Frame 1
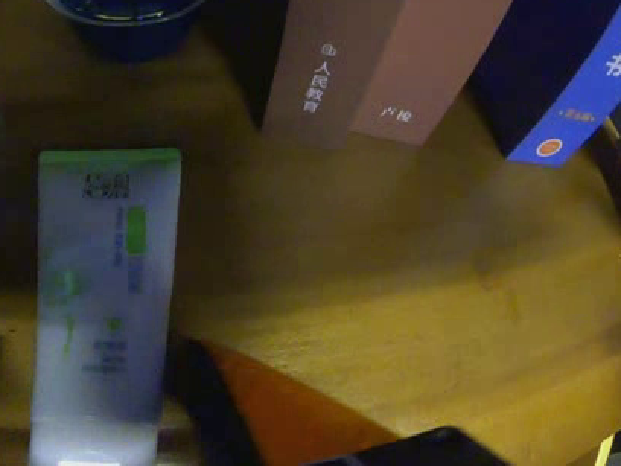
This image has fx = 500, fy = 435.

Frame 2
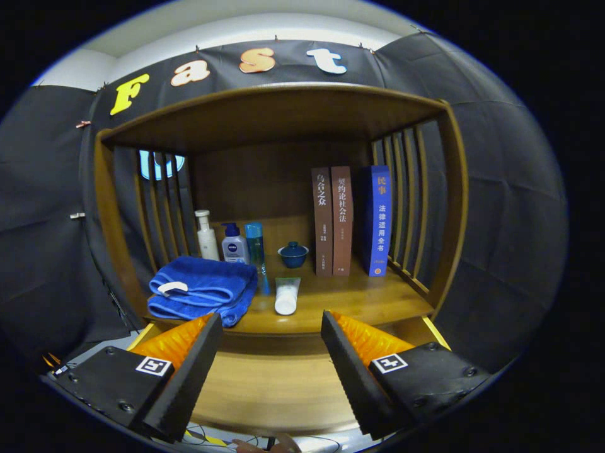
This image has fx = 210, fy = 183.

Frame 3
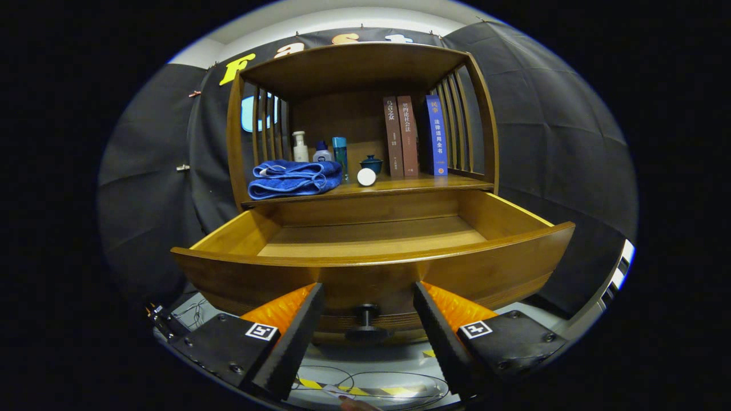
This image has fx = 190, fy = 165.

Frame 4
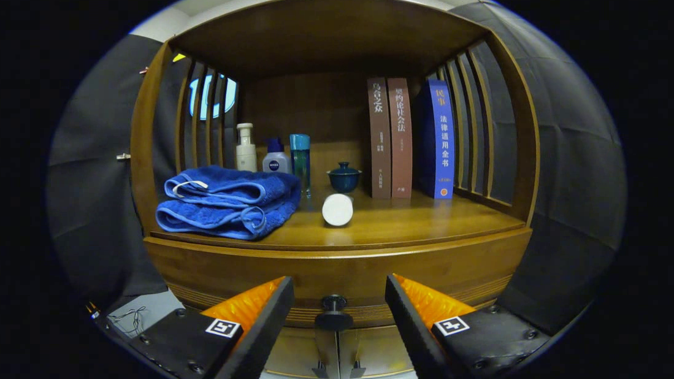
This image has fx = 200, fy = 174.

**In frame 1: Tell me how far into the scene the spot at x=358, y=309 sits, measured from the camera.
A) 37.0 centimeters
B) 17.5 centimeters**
B)

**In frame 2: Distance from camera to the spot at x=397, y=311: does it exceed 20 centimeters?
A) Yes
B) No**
A)

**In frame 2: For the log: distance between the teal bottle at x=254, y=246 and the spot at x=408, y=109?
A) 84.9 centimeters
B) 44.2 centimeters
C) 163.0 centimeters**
B)

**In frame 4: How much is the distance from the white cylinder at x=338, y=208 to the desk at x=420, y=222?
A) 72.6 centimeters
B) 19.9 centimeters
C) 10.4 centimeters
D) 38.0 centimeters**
C)

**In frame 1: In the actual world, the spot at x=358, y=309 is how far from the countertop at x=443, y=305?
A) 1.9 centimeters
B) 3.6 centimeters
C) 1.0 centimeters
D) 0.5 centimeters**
B)

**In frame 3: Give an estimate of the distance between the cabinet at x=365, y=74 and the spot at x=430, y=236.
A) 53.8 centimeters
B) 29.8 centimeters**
A)

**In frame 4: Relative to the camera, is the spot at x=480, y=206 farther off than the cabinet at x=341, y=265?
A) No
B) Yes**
B)

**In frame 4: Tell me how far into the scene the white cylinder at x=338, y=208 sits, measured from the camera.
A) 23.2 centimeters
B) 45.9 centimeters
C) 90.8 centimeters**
A)

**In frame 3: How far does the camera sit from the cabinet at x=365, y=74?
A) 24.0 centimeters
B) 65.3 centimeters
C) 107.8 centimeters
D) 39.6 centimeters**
D)

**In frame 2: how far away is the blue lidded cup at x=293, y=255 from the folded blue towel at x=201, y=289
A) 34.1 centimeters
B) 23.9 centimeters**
B)

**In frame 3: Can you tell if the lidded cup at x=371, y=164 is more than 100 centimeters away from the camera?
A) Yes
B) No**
B)

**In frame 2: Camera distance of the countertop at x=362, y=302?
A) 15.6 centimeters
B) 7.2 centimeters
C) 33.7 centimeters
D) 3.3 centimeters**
C)

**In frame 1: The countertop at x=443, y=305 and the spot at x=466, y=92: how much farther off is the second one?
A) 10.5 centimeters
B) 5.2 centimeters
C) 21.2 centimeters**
B)

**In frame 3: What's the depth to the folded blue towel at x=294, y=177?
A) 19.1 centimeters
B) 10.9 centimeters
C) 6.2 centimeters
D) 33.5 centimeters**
D)

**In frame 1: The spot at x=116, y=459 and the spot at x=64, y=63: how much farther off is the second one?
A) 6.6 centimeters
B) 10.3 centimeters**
A)

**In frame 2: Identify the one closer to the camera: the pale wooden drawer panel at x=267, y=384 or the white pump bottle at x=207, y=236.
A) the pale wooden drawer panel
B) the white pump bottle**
A)

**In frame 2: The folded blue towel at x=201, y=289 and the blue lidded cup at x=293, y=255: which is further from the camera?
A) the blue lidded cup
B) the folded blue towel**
A)

